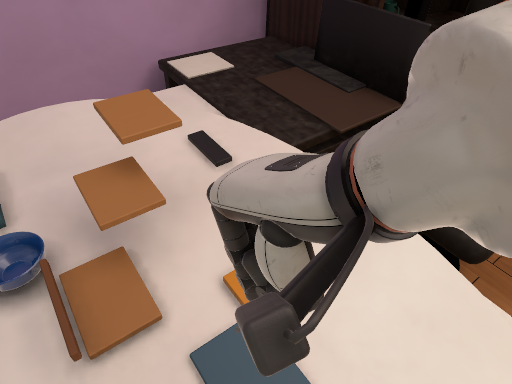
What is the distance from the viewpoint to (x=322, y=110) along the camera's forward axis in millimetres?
1186

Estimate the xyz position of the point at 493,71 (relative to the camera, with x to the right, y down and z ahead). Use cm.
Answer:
(6.8, -3.4, 9.8)

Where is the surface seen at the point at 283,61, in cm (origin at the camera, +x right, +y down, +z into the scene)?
(12.1, -57.6, 152.0)

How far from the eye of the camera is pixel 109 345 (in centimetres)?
53.6

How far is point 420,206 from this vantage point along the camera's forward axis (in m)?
0.142

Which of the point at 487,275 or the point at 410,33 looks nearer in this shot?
the point at 410,33

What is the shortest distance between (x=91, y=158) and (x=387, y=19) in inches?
40.99

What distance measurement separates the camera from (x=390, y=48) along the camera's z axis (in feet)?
3.919

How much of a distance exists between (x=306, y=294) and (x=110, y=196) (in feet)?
1.872

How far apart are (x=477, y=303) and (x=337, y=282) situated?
0.665 meters

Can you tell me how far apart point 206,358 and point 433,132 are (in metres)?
0.514

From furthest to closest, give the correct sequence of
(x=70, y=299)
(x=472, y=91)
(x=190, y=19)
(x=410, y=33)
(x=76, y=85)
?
(x=190, y=19)
(x=76, y=85)
(x=410, y=33)
(x=70, y=299)
(x=472, y=91)

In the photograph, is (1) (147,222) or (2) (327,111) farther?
(2) (327,111)

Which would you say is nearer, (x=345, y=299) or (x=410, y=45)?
(x=345, y=299)

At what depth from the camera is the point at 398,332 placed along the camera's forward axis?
584 mm

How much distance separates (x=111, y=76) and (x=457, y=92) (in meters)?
1.615

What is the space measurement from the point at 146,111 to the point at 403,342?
0.625 m

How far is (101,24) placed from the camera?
136.2 centimetres

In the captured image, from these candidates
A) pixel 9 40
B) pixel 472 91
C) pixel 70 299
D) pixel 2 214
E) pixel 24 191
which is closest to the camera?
pixel 472 91

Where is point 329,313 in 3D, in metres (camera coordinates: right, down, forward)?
(0.129, 0.214, 0.606)

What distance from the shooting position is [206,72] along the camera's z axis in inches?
55.34

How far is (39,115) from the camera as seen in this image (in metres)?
1.069

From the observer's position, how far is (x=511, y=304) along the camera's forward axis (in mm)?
1508
